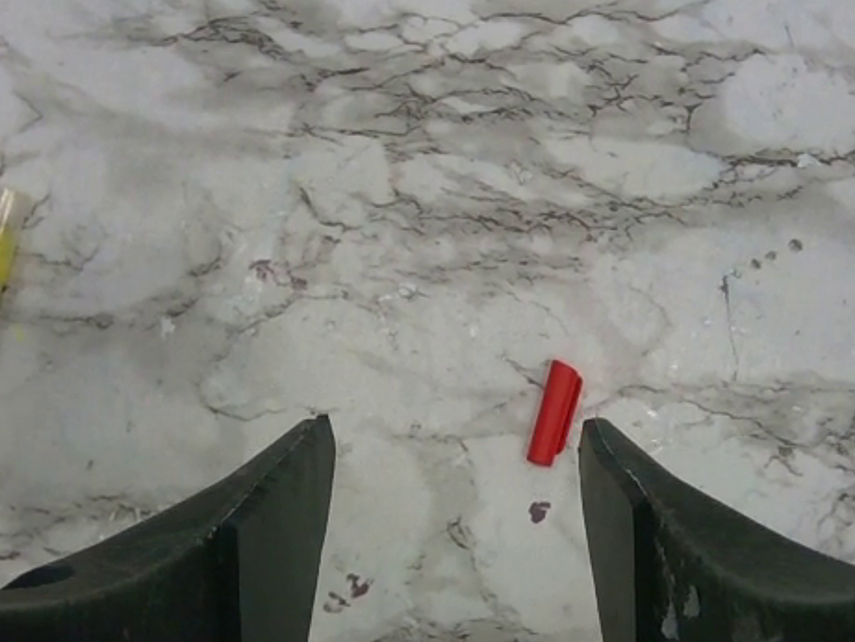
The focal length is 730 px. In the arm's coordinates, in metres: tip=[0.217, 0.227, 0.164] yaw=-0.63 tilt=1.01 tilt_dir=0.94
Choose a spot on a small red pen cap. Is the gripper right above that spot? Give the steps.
Small red pen cap: pixel (561, 394)
Spot straight below the gripper: (473, 441)
Offset right in the image ≈ 0.036 m
Offset up in the image ≈ 0.018 m
Image right, in the arm's axes = (cos(yaw), sin(yaw)) = (cos(-0.63), sin(-0.63)) = (0.808, -0.589)
Image up, in the arm's axes = (-sin(yaw), cos(yaw)) = (0.589, 0.808)
Move = offset right × image right + offset up × image up = 0.036 × (0.808, -0.589) + 0.018 × (0.589, 0.808) = (0.040, -0.007) m
New position = tip + move = (0.217, 0.227) + (0.040, -0.007) = (0.257, 0.220) m
Length of the move = √(0.040² + (-0.007)²) = 0.041 m
Lined up (within 0.02 m)? 0.041 ≥ 0.02, so no
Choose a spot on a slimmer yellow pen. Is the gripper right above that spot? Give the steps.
Slimmer yellow pen: pixel (8, 208)
Spot straight below the gripper: (473, 441)
Offset right in the image ≈ -0.193 m
Offset up in the image ≈ 0.099 m
Image right, in the arm's axes = (cos(yaw), sin(yaw)) = (cos(-0.63), sin(-0.63)) = (0.808, -0.589)
Image up, in the arm's axes = (-sin(yaw), cos(yaw)) = (0.589, 0.808)
Move = offset right × image right + offset up × image up = -0.193 × (0.808, -0.589) + 0.099 × (0.589, 0.808) = (-0.098, 0.194) m
New position = tip + move = (0.217, 0.227) + (-0.098, 0.194) = (0.119, 0.421) m
Length of the move = √((-0.098)² + 0.194²) = 0.217 m
Lined up (within 0.02 m)? 0.217 ≥ 0.02, so no
